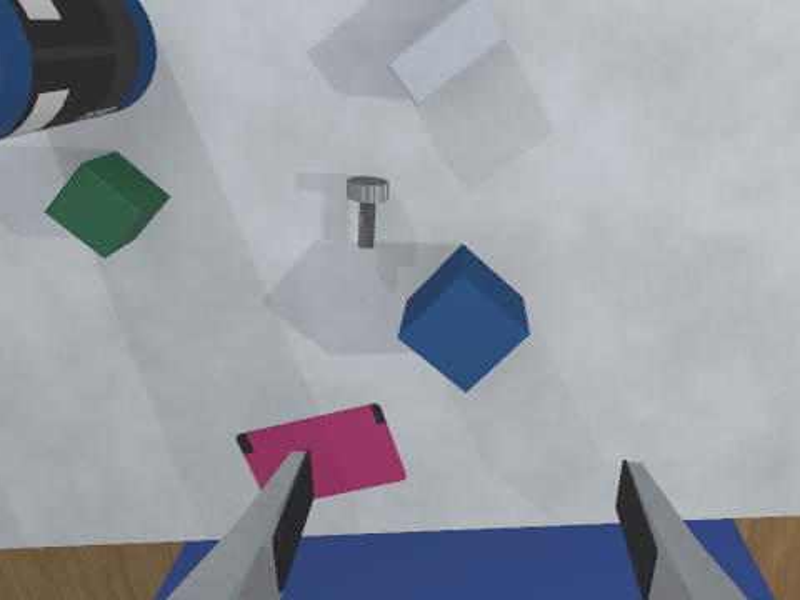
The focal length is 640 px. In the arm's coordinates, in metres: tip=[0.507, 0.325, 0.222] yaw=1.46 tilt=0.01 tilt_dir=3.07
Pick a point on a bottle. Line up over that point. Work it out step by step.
Bottle: pixel (34, 65)
Where the gripper would land: (469, 248)
Gap right in the image ~ -0.141 m
Gap up in the image ~ 0.086 m
Image right, in the arm's axes = (cos(yaw), sin(yaw)) = (cos(1.46), sin(1.46)) = (0.111, 0.994)
Image up, in the arm's axes = (-sin(yaw), cos(yaw)) = (-0.994, 0.111)
Move = gap right * image right + gap up * image up = -0.141 * (0.111, 0.994) + 0.086 * (-0.994, 0.111) = (-0.101, -0.131) m
New position = tip + move = (0.507, 0.325) + (-0.101, -0.131) = (0.406, 0.194) m
Distance to move = sqrt((-0.101)**2 + (-0.131)**2) = 0.165 m
Lined up before the move (within 0.02 m)? 0.165 >= 0.02, so no
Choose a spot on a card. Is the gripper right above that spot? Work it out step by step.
Card: pixel (335, 447)
Where the gripper would land: (469, 248)
Gap right in the image ~ -0.073 m
Gap up in the image ~ -0.122 m
Image right, in the arm's axes = (cos(yaw), sin(yaw)) = (cos(1.46), sin(1.46)) = (0.111, 0.994)
Image up, in the arm's axes = (-sin(yaw), cos(yaw)) = (-0.994, 0.111)
Move = gap right * image right + gap up * image up = -0.073 * (0.111, 0.994) + (-0.122) * (-0.994, 0.111) = (0.113, -0.086) m
New position = tip + move = (0.507, 0.325) + (0.113, -0.086) = (0.620, 0.239) m
Distance to move = sqrt(0.113**2 + (-0.086)**2) = 0.142 m
Lined up (within 0.02 m)? 0.142 >= 0.02, so no
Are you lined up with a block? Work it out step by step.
Block: pixel (464, 319)
Where the gripper would land: (469, 248)
Gap right in the image ~ -0.002 m
Gap up in the image ~ -0.018 m
Image right, in the arm's axes = (cos(yaw), sin(yaw)) = (cos(1.46), sin(1.46)) = (0.111, 0.994)
Image up, in the arm's axes = (-sin(yaw), cos(yaw)) = (-0.994, 0.111)
Move = gap right * image right + gap up * image up = -0.002 * (0.111, 0.994) + (-0.018) * (-0.994, 0.111) = (0.018, -0.004) m
New position = tip + move = (0.507, 0.325) + (0.018, -0.004) = (0.525, 0.321) m
Distance to move = sqrt(0.018**2 + (-0.004)**2) = 0.018 m
Lined up (within 0.02 m)? 0.018 < 0.02, so yes
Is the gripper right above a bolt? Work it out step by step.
Bolt: pixel (367, 209)
Where the gripper would land: (469, 248)
Gap right in the image ~ -0.048 m
Gap up in the image ~ 0.022 m
Image right, in the arm's axes = (cos(yaw), sin(yaw)) = (cos(1.46), sin(1.46)) = (0.111, 0.994)
Image up, in the arm's axes = (-sin(yaw), cos(yaw)) = (-0.994, 0.111)
Move = gap right * image right + gap up * image up = -0.048 * (0.111, 0.994) + 0.022 * (-0.994, 0.111) = (-0.027, -0.045) m
New position = tip + move = (0.507, 0.325) + (-0.027, -0.045) = (0.480, 0.280) m
Distance to move = sqrt((-0.027)**2 + (-0.045)**2) = 0.052 m
Lined up (within 0.02 m)? 0.052 >= 0.02, so no
